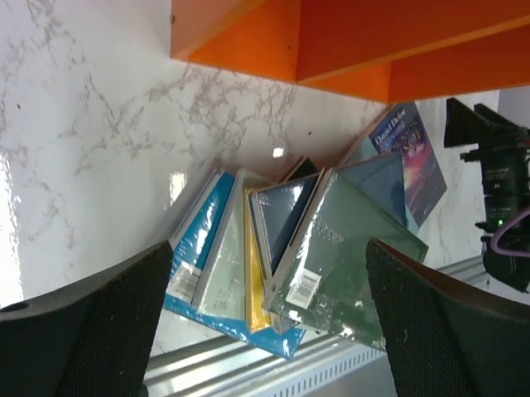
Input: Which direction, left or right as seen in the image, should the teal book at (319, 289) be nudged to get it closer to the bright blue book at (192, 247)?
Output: Left.
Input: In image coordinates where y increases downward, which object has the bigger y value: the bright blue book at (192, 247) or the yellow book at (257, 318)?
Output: The yellow book.
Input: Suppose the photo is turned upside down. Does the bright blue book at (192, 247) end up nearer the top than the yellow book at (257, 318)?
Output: No.
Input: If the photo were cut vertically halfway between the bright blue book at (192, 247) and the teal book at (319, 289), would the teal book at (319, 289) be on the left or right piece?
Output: Right.
